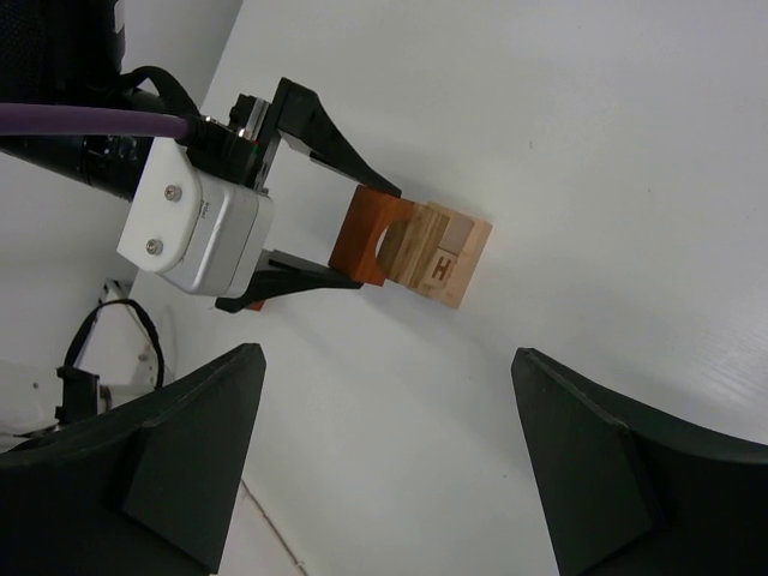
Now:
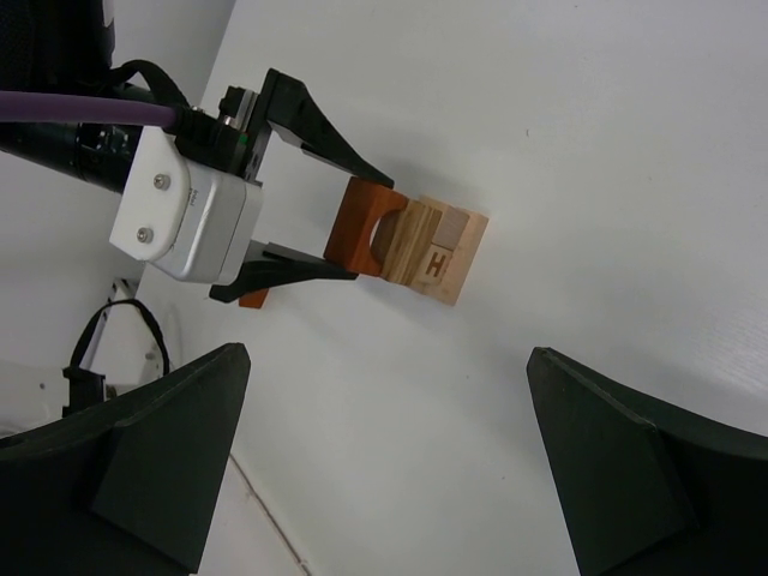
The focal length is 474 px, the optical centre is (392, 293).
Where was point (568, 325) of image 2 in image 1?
[568, 329]
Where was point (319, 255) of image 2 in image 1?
[324, 263]
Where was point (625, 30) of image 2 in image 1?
[625, 52]
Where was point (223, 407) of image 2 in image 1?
on the gripper
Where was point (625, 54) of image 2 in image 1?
[625, 75]
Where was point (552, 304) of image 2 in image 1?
[553, 308]
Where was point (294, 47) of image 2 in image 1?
[300, 57]
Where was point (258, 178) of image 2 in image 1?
[265, 186]
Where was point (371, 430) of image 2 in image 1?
[372, 430]
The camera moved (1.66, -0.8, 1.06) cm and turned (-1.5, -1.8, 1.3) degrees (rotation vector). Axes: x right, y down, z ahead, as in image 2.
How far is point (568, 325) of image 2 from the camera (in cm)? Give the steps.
In image 1: (568, 329)
Lens distortion: small
Corrected for the turn = (568, 329) rotated by (1.5, 1.8, -1.3) degrees = (586, 313)
Shift in x = 586 − 568 = 18 px
Pixels from centre = 586 − 392 = 194 px
Depth = (focal length × move right − pixels from centre × move ahead) / shift = (474 × 1.66 − 194 × 1.06) / 18 = (786.84 − 205.64) / 18 = 581.2 / 18 = 32.3 cm
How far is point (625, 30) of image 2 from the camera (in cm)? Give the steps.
In image 1: (625, 52)
Lens distortion: small
Corrected for the turn = (625, 52) rotated by (1.5, 1.8, -1.3) degrees = (641, 27)
Shift in x = 641 − 625 = 16 px
Pixels from centre = 641 − 392 = 249 px
Depth = (focal length × move right − pixels from centre × move ahead) / shift = (474 × 1.66 − 249 × 1.06) / 16 = (786.84 − 263.94) / 16 = 522.9 / 16 = 32.7 cm
